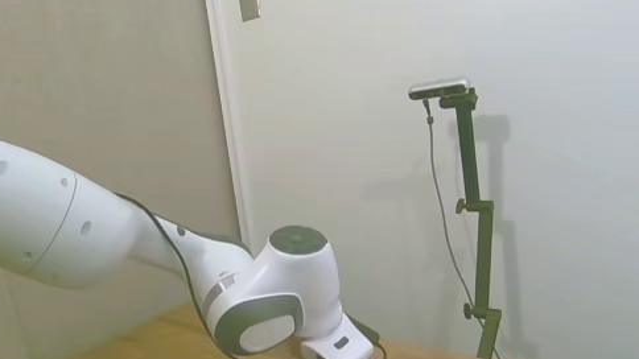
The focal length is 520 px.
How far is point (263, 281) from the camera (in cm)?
60.3
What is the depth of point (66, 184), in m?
0.462
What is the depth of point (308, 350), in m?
0.671
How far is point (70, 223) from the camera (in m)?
0.451
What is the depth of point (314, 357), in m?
0.671
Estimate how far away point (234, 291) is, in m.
0.606
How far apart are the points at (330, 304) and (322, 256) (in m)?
0.071
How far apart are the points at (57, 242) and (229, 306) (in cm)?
21.4
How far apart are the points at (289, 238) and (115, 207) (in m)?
0.213
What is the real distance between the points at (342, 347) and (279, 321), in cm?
11.2
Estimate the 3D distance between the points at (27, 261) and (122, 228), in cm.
8.6
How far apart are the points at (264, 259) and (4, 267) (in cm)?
27.4
